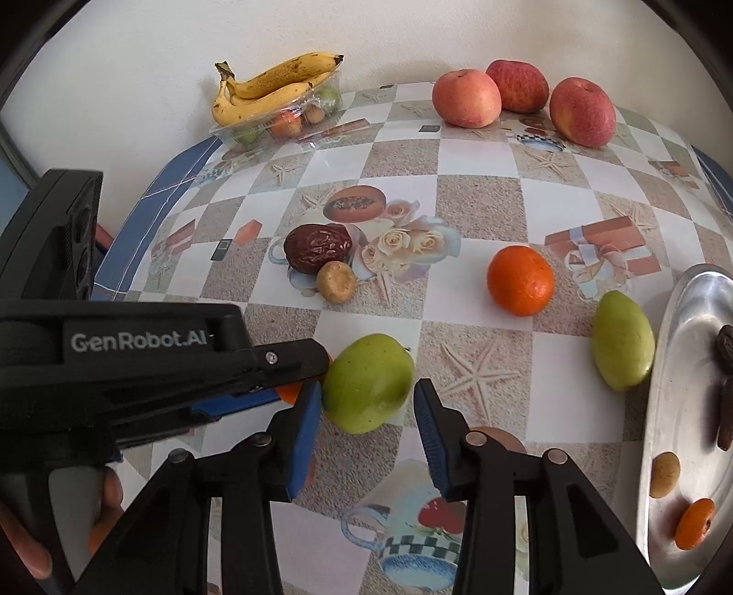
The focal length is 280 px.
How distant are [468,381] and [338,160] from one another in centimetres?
22.8

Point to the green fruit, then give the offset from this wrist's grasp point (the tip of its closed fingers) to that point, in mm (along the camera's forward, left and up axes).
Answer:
(367, 382), offset (-18, 0, 9)

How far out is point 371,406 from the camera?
4.36 inches

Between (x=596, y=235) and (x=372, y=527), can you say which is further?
(x=596, y=235)

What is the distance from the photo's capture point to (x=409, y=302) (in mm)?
167

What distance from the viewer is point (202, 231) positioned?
265mm

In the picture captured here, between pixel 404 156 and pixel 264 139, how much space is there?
0.239m

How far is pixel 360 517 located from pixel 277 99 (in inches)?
16.19

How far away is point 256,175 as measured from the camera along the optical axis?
10.94 inches

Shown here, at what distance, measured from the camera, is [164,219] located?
12.83 inches

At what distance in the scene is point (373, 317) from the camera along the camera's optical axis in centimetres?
16.9

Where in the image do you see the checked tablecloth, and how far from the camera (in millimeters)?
(481, 206), 177 millimeters

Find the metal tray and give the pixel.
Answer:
(677, 366)

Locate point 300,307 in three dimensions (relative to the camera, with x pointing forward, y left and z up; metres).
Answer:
(0.188, 0.044, 0.005)

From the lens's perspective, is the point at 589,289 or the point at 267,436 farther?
the point at 589,289

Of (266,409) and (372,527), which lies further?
(266,409)

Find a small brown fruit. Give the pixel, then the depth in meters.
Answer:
(335, 282), 0.165 meters

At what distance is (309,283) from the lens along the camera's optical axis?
0.193 metres

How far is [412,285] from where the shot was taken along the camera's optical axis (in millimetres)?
170

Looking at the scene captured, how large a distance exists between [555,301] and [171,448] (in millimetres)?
293

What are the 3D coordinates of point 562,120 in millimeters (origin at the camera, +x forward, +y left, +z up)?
(172, -191, 188)
